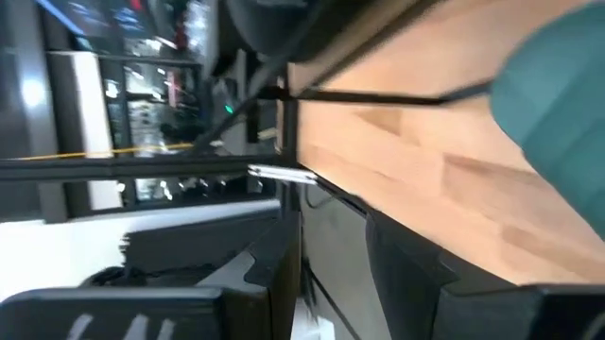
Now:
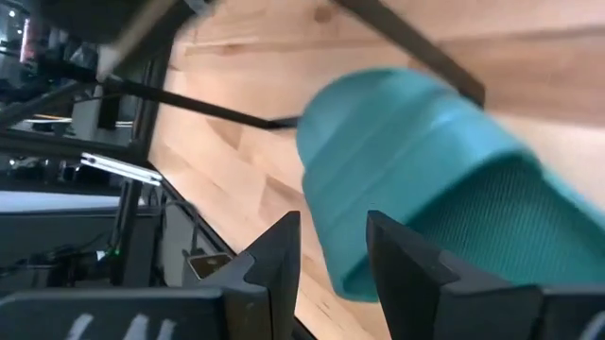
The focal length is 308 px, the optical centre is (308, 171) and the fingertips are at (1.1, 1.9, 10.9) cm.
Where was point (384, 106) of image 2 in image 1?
out of view
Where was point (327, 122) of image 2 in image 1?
[545, 81]
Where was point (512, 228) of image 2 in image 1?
out of view
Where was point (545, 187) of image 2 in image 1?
out of view
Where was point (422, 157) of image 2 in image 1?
out of view
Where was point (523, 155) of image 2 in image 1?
out of view
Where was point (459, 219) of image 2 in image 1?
out of view
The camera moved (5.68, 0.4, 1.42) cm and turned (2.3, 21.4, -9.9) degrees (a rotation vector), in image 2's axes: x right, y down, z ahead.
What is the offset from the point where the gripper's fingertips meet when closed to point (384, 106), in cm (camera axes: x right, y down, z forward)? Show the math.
Match in image 1: out of view, so can't triangulate
Depth by eye ≈ 15.6 cm
Right of the camera = (x - centre x) · depth / focal length = (384 - 308) · 15.6 / 308 = 3.8 cm
Down from the camera = (y - centre y) · depth / focal length = (106 - 171) · 15.6 / 308 = -3.3 cm
From the fingertips = (right, down, depth) - fingertips = (3.8, -3.3, 15.6) - (1.1, 1.9, 10.9) = (2.7, -5.2, 4.7) cm
Would closing now pinch that exact spot? no
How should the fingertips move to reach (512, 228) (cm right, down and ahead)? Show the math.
Match in image 1: out of view, so can't triangulate
Depth by eye ≈ 14.5 cm
Right of the camera = (x - centre x) · depth / focal length = (512 - 308) · 14.5 / 308 = 9.6 cm
Down from the camera = (y - centre y) · depth / focal length = (228 - 171) · 14.5 / 308 = 2.7 cm
From the fingertips = (right, down, depth) - fingertips = (9.6, 2.7, 14.5) - (1.1, 1.9, 10.9) = (8.5, 0.8, 3.6) cm
Would closing now pinch that exact spot? no
